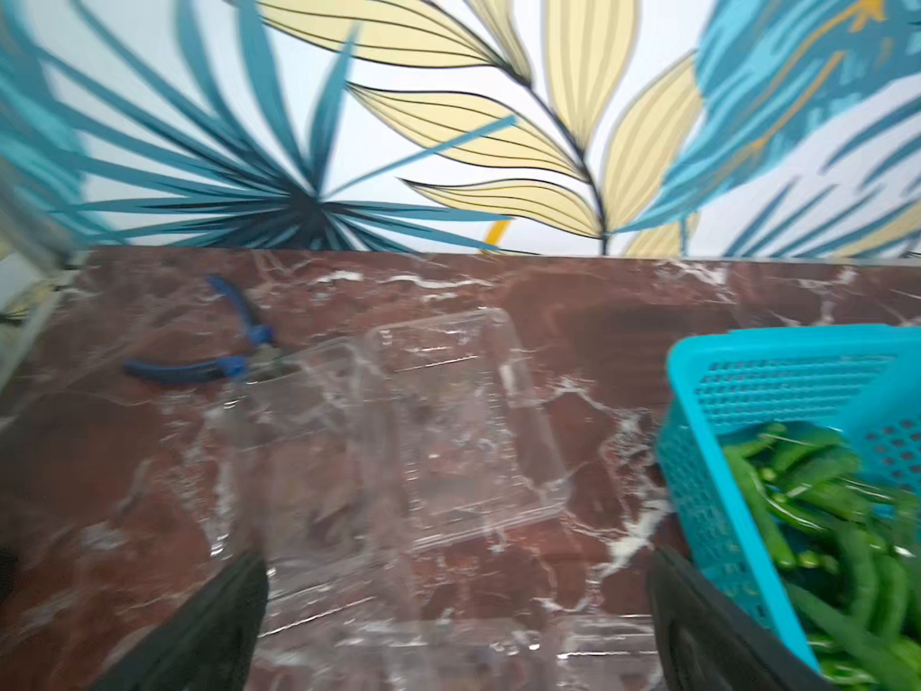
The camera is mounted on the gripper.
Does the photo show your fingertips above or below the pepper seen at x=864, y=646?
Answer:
In the photo, the fingertips are above the pepper seen at x=864, y=646.
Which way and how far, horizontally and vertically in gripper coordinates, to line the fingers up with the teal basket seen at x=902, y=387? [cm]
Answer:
It's 38.3 cm to the right and 9.2 cm down.
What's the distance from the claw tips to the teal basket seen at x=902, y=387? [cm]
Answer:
Roughly 44.9 cm.
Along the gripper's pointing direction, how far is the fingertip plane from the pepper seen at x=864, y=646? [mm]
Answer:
63 mm forward.
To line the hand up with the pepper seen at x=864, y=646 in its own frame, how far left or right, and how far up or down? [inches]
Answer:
To center the pepper seen at x=864, y=646 on the tool axis, the gripper moves 9.4 in to the right and 6.3 in down.
